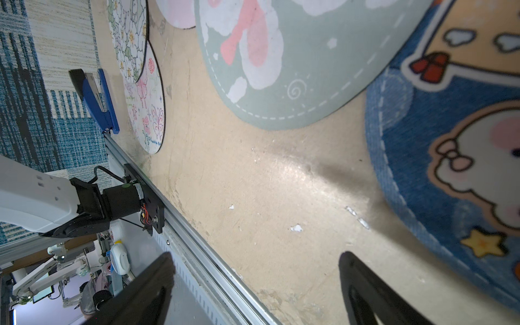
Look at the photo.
claw alignment to the blue cartoon coaster at [443, 116]: right by 0.08 m; up by 0.07 m
